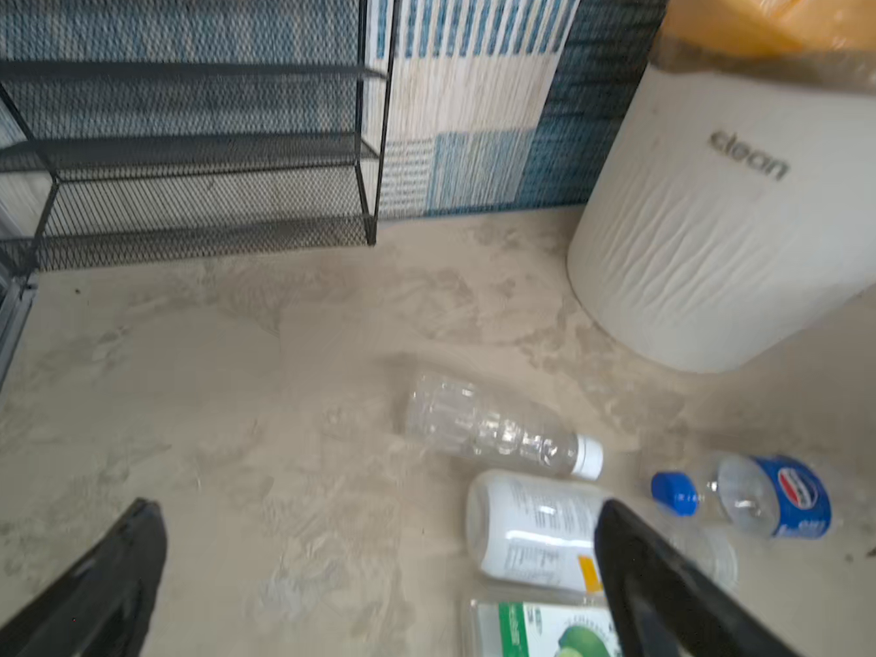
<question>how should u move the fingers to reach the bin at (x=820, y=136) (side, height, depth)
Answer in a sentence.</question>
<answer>Move 26.8 cm to the right, 3.5 cm up and 21.3 cm forward.</answer>
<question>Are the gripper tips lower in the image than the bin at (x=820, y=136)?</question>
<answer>Yes.</answer>
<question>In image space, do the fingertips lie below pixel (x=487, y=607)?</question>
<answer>No.</answer>
